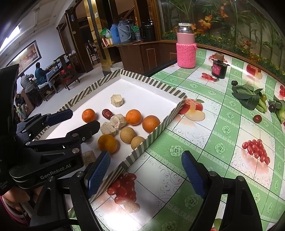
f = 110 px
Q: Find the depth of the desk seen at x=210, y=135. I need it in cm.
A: 18.0
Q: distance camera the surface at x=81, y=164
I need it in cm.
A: 8.5
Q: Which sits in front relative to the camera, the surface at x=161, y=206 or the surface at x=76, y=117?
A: surface at x=161, y=206
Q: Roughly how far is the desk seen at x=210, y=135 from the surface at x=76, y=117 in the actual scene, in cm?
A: 30.7
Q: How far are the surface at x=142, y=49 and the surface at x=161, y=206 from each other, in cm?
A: 145.7
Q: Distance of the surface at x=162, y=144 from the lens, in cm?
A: 18.4
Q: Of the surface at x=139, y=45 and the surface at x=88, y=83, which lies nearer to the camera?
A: surface at x=139, y=45
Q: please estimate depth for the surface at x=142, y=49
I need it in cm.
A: 114.6
